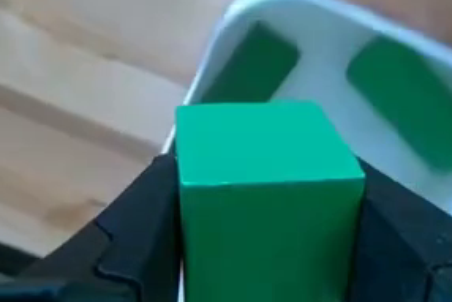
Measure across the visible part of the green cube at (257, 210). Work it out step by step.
Physical size: about 2.9 cm
Edges: (182, 214), (359, 205)
Size in pixels = sqrt((359 - 182)^2 + (214 - 205)^2) = 177 px
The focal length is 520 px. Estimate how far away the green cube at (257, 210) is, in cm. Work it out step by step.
Depth = focal length * physical size / size in pixels = 520 * 2.9 / 177 = 8.5 cm
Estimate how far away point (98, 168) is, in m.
0.272
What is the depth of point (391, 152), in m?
0.248
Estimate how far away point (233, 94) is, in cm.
23.2
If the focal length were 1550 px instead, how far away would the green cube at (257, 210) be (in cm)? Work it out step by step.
Depth = focal length * physical size / size in pixels = 1550 * 2.9 / 177 = 25.4 cm
